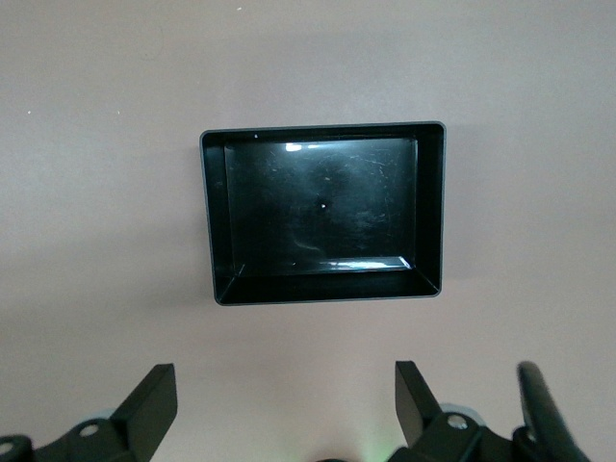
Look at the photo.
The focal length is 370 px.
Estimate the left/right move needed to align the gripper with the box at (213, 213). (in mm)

My estimate is 122 mm to the left.

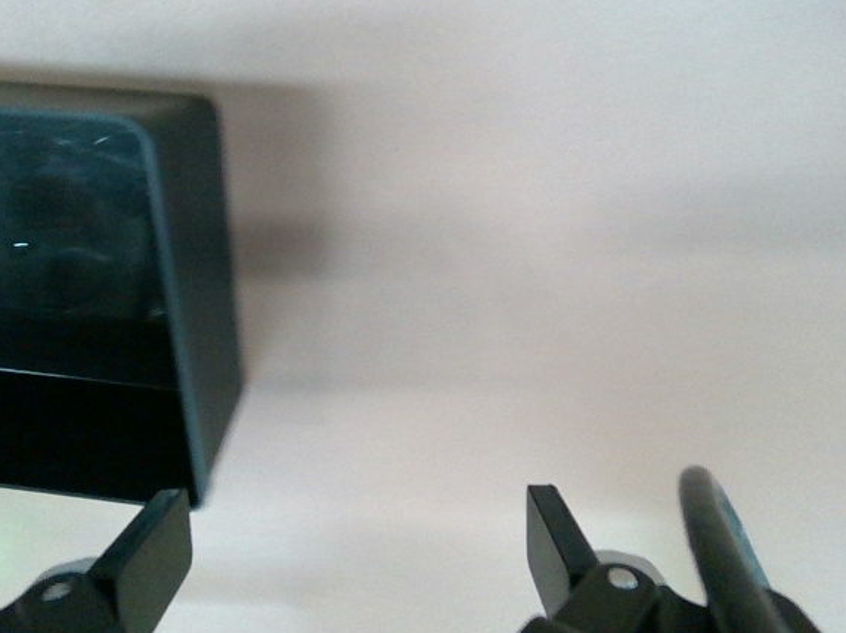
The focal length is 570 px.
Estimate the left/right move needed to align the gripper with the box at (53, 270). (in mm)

My estimate is 209 mm to the left.

